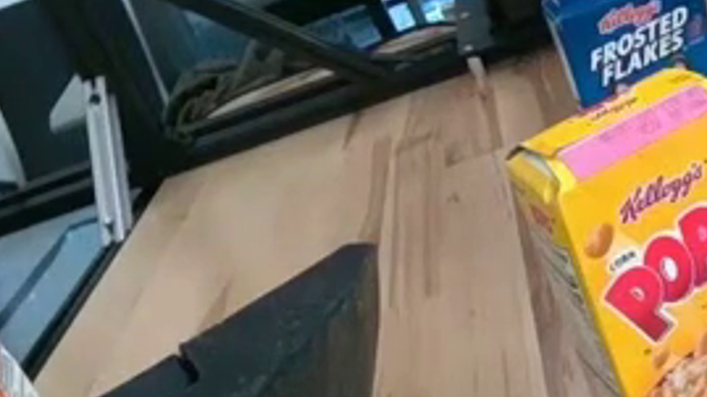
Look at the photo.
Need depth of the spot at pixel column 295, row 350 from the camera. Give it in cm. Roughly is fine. 8 cm
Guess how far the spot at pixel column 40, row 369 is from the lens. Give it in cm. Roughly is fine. 59 cm
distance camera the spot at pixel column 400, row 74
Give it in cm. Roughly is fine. 77 cm
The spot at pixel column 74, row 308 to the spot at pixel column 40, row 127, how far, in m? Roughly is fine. 3.16 m
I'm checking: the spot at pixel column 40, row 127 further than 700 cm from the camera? No
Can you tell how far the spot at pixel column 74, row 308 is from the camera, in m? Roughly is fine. 0.66 m
